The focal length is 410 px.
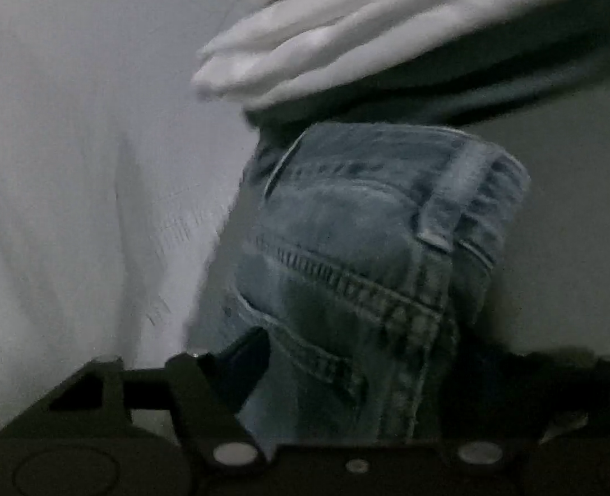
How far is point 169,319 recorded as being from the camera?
20.01 inches

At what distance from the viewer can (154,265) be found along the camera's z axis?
496 millimetres

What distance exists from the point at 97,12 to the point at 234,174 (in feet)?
0.891

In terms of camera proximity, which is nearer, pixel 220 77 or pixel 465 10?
pixel 465 10

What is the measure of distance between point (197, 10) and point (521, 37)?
1.465 feet

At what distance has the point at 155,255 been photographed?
49.5cm

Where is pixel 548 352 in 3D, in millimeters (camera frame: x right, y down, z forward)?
(78, 36, 117)

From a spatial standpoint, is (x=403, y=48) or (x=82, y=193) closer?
(x=403, y=48)

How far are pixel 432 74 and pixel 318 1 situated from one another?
0.060 m

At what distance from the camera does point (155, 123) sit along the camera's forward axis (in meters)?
0.467

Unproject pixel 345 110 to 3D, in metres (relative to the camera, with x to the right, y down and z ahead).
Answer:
(0.022, -0.078, 0.232)

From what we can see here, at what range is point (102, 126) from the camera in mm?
438

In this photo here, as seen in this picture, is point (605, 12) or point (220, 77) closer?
point (605, 12)

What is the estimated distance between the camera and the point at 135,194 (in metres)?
0.472

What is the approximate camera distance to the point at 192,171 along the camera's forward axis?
1.634 ft

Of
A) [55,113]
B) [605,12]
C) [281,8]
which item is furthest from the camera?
[55,113]

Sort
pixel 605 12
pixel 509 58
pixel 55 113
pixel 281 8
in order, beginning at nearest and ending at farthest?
pixel 605 12 → pixel 509 58 → pixel 281 8 → pixel 55 113

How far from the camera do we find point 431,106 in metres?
0.188

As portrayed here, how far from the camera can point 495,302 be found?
0.139 metres

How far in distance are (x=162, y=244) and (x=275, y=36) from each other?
0.364 metres

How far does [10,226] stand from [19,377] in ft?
0.574

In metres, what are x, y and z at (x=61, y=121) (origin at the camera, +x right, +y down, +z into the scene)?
(-0.285, -0.137, 0.411)

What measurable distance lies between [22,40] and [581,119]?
0.530 m
